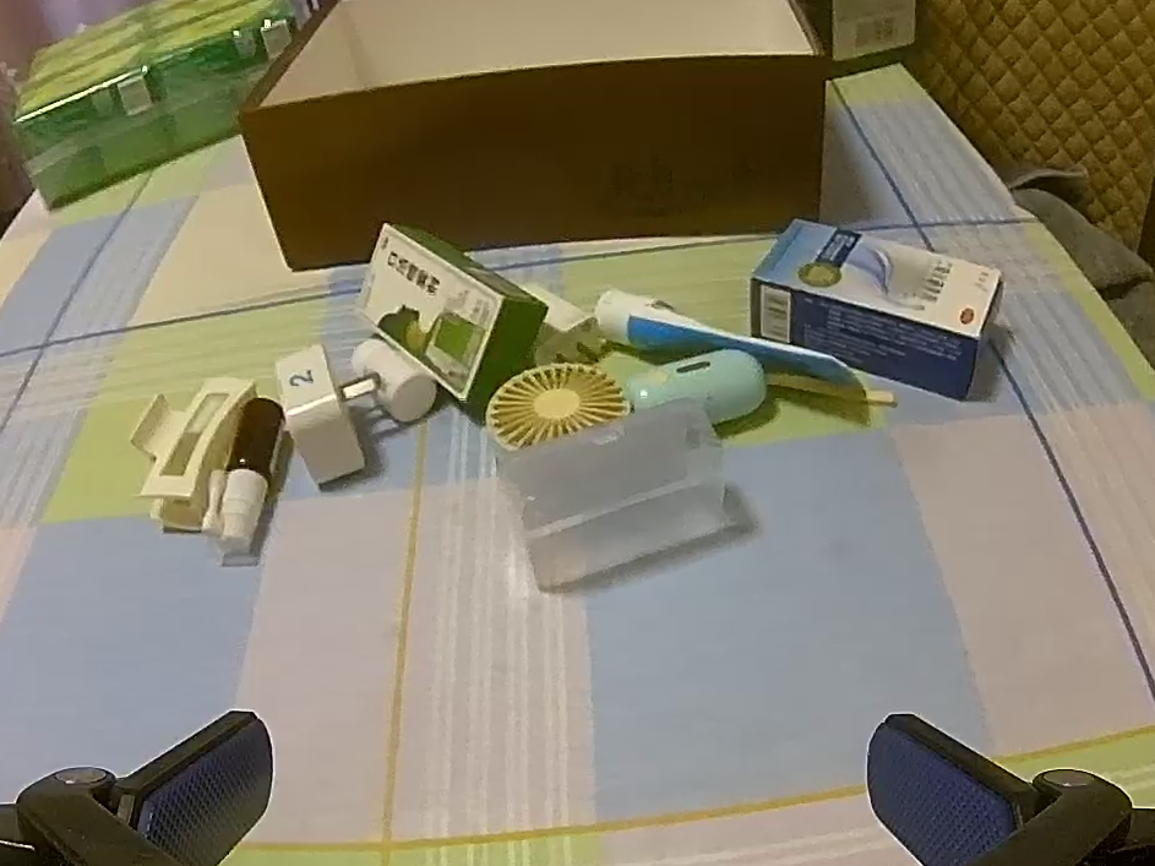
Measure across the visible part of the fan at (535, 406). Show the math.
Actual span ~ 6.0 cm
Opposite edges: (486, 422), (614, 381)
Span in the image = sqrt((614 - 486)**2 + (422 - 381)**2) = 134 px
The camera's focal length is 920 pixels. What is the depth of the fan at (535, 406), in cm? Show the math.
Distance = focal length * actual span / span in the image = 920 * 6.0 / 134 = 41.2 cm
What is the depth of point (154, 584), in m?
0.404
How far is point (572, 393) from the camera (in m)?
0.406
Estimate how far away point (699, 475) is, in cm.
38.1
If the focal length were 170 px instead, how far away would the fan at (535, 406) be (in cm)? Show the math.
Distance = focal length * actual span / span in the image = 170 * 6.0 / 134 = 7.6 cm
